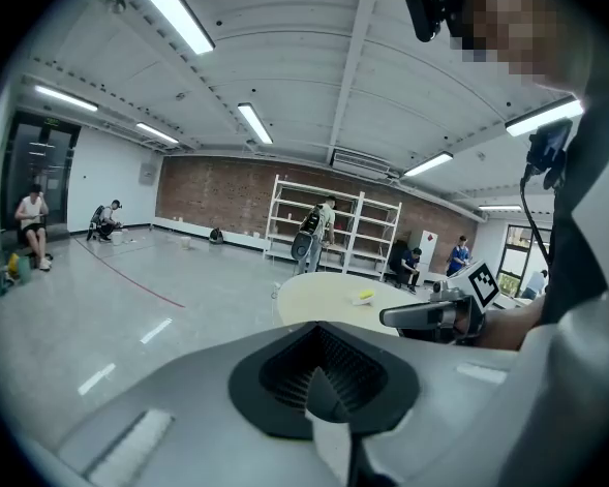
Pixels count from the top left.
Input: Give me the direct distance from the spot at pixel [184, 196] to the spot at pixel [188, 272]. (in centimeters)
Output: 340.6
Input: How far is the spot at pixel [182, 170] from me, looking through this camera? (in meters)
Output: 4.169
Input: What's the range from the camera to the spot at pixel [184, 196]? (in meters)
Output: 4.260
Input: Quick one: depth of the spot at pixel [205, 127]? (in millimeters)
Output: 2958
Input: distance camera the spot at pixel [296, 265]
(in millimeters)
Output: 3757
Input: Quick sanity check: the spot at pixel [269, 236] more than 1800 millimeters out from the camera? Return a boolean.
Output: true
